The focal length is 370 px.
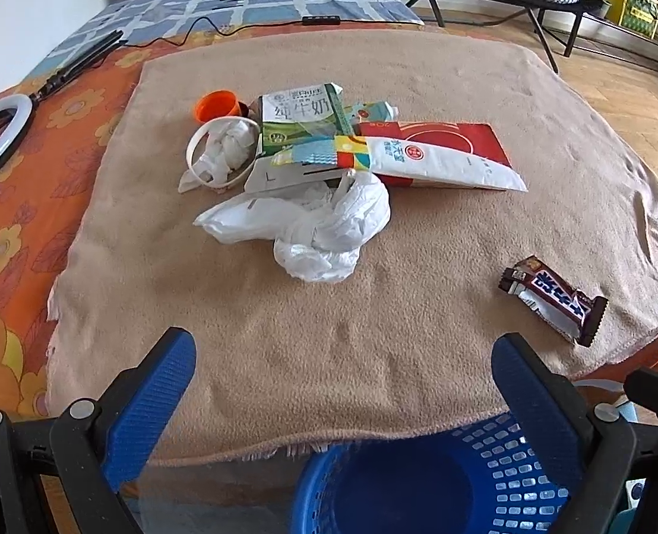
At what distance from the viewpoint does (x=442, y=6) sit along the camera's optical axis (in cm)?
149.8

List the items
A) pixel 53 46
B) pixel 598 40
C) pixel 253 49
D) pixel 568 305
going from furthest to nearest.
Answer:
pixel 598 40 → pixel 53 46 → pixel 253 49 → pixel 568 305

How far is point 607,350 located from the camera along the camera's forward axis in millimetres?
217

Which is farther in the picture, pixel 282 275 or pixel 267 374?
pixel 282 275

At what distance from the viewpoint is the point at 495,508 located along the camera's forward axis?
345 millimetres

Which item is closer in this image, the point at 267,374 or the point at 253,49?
the point at 267,374

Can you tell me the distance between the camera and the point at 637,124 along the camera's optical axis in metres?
1.00

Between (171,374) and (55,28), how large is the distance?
1179 millimetres

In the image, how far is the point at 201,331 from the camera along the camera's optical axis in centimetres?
22.7

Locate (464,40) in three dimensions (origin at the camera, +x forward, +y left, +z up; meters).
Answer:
(0.494, -0.226, 0.374)

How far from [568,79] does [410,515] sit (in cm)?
160.6

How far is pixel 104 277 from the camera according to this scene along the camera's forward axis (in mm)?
241

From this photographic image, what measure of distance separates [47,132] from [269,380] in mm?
469

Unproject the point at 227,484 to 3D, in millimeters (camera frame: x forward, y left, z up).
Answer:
(419, 137, -297)

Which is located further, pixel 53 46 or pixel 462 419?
pixel 53 46

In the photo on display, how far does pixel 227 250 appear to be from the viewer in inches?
10.17

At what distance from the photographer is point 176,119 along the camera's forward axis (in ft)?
1.16

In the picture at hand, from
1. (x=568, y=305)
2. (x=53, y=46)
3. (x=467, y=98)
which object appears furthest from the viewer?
(x=53, y=46)

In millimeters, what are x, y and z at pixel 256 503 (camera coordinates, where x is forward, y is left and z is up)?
(407, 97, -317)

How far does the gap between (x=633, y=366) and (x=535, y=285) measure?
140 millimetres

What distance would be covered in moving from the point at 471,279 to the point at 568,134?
0.29 metres

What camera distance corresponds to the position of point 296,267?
208mm

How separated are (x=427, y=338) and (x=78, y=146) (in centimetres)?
43.1
